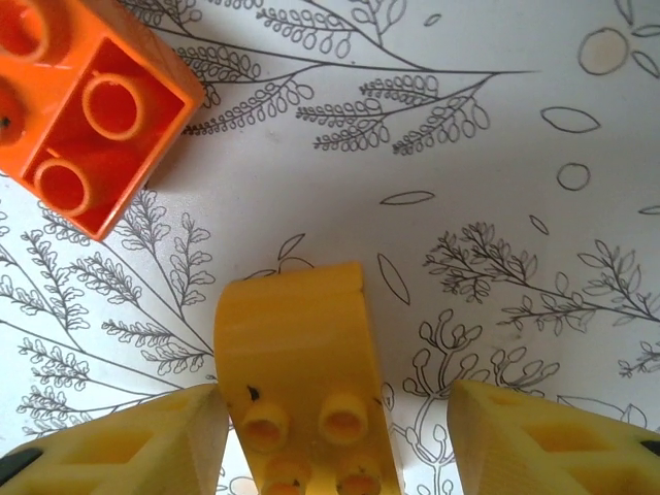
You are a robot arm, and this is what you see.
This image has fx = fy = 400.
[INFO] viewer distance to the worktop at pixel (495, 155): 7.9 cm
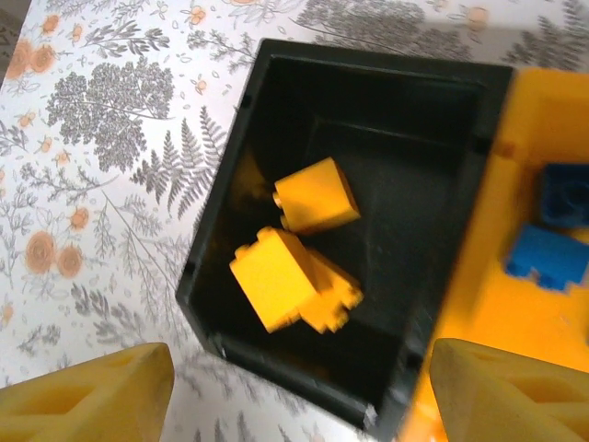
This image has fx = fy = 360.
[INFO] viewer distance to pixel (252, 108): 18.1 cm
